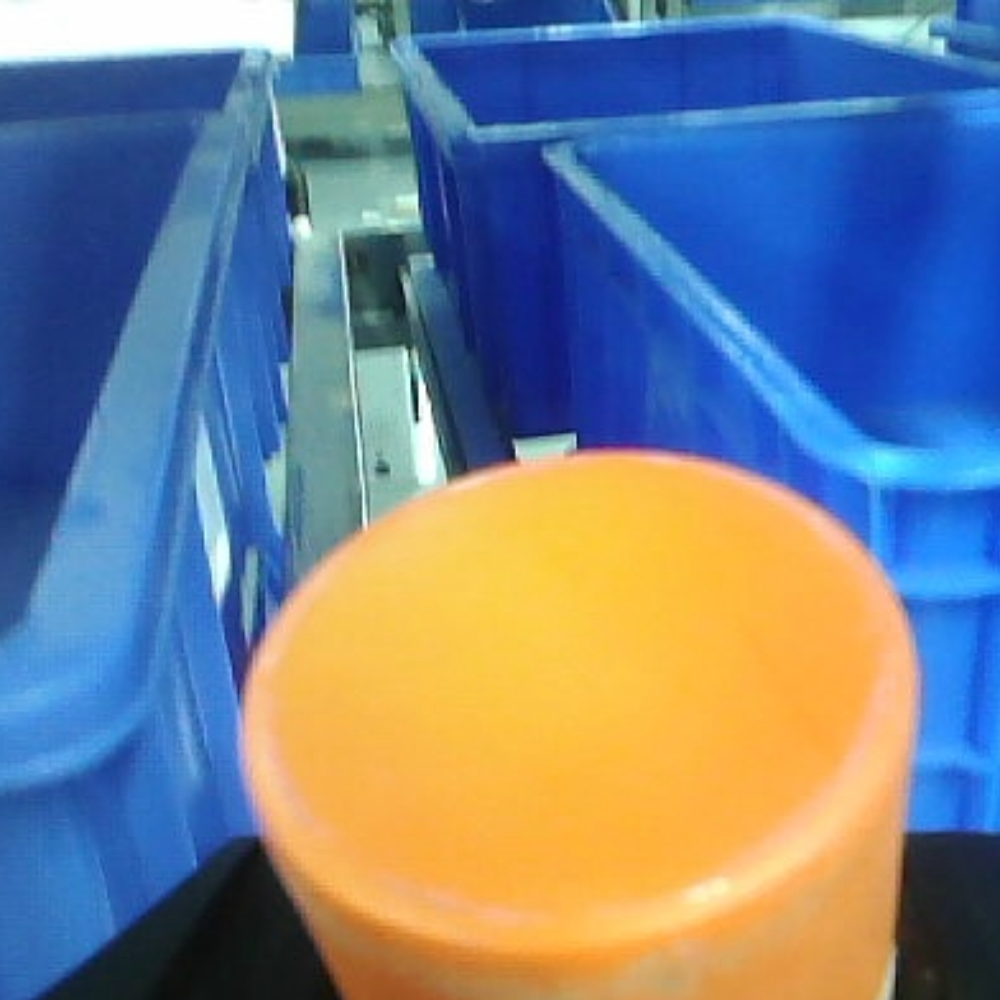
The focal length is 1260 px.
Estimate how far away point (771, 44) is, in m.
0.98
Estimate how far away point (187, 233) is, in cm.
40.9
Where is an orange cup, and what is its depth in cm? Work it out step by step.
Pixel: (577, 692)
Edge pixels: (264, 838), (901, 838)
Span in the image = 901 - 264 = 637 px
Physical span ≈ 4.1 cm
Depth = focal length · physical span / span in the image = 1260 · 4.1 / 637 = 8.1 cm
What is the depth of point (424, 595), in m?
0.09
